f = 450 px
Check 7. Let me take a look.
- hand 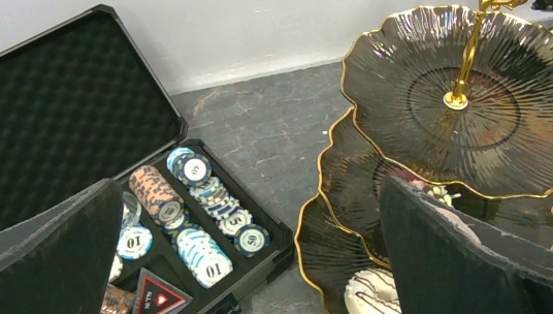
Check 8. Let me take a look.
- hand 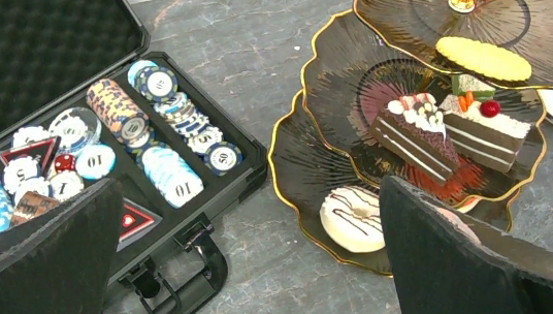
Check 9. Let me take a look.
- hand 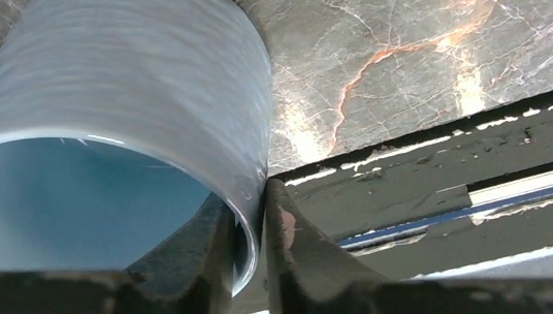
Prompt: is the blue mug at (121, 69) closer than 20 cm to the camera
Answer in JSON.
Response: {"result": true}

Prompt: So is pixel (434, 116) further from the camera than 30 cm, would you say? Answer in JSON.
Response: {"result": false}

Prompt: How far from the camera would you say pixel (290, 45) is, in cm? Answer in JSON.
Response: {"result_cm": 17.7}

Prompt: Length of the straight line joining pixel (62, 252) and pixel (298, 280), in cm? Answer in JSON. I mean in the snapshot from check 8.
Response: {"result_cm": 35.4}

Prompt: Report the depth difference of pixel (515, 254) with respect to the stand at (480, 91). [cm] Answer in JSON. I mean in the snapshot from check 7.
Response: {"result_cm": -23.7}

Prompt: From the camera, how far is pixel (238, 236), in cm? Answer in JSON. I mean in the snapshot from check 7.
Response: {"result_cm": 49.2}

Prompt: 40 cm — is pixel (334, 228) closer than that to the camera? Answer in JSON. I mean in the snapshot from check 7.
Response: {"result": false}

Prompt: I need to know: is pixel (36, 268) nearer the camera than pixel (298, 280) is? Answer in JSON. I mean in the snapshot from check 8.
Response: {"result": true}

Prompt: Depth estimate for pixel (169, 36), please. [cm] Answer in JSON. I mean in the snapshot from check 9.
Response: {"result_cm": 12.4}

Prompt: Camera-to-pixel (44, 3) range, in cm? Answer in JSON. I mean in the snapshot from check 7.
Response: {"result_cm": 61.1}

